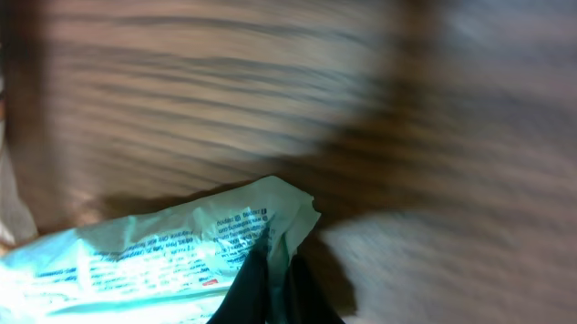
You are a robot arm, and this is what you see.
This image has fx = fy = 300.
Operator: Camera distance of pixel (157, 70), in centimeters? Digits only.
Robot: 9.7
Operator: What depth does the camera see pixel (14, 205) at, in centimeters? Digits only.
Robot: 14.5
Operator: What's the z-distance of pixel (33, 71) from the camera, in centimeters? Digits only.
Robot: 11.3
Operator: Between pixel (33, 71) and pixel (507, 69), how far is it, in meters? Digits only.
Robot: 0.158
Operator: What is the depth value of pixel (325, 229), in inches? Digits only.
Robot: 4.1
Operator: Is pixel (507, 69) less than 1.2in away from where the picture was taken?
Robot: no
